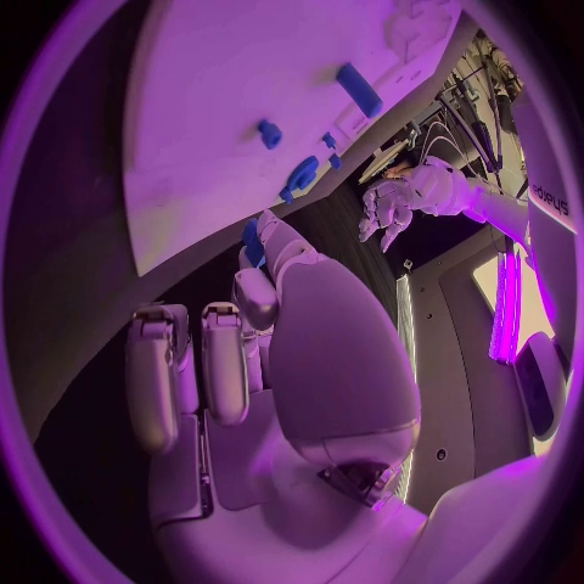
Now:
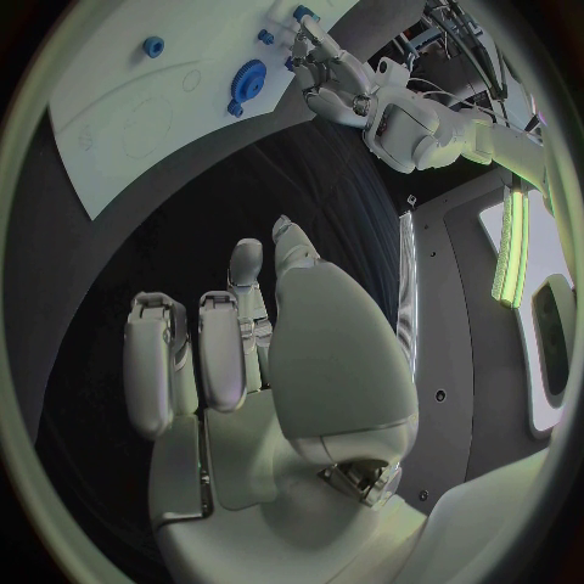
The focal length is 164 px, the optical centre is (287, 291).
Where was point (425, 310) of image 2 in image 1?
[422, 372]
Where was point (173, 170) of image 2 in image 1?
[220, 239]
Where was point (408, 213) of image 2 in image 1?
[404, 276]
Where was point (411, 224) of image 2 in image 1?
[408, 287]
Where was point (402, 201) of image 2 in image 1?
[398, 266]
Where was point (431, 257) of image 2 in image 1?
[427, 319]
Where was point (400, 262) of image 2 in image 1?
[398, 326]
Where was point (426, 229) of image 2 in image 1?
[422, 292]
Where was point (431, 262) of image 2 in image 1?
[428, 324]
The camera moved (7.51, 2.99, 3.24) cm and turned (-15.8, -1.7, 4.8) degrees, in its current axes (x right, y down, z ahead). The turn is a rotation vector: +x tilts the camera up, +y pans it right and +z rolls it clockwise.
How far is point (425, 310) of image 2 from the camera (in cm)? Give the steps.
In image 1: (422, 372)
Lens distortion: too large to triangulate
Estimated depth ≈ 130.8 cm
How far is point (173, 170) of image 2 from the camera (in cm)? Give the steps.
In image 1: (220, 239)
Lens distortion: too large to triangulate
Estimated depth ≈ 20.6 cm
